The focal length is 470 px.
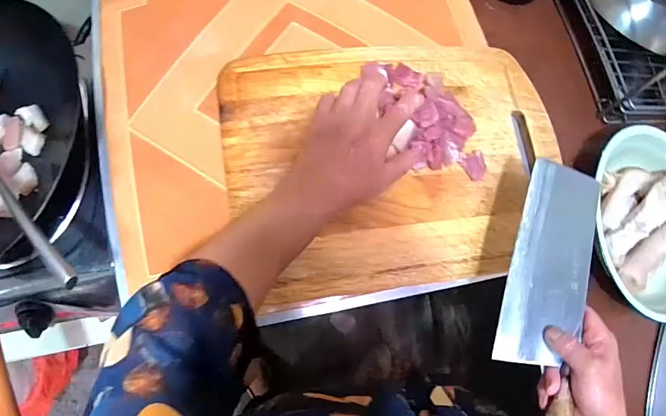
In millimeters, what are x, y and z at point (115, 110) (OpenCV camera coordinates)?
(-253, -124, 505)

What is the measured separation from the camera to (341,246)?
48.4cm

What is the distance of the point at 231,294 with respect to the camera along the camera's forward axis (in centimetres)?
29.7

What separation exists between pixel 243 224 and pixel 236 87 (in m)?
0.214

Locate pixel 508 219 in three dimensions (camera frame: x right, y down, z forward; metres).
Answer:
(0.200, 0.007, 0.508)

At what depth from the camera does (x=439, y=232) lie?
49.7cm

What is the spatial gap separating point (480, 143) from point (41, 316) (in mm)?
573

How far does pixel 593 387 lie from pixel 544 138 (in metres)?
0.318

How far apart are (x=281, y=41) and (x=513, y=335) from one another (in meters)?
0.413

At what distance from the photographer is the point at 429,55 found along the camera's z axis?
1.762 feet

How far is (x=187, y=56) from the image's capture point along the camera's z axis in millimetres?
522

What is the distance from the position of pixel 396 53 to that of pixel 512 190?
0.685 ft

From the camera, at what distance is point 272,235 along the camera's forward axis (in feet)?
1.154

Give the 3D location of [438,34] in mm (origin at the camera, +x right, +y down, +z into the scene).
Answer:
(175, -289, 720)

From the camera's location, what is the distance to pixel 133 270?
1.514 ft

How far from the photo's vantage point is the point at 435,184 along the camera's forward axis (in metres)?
0.508

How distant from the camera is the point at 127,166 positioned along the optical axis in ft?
1.609
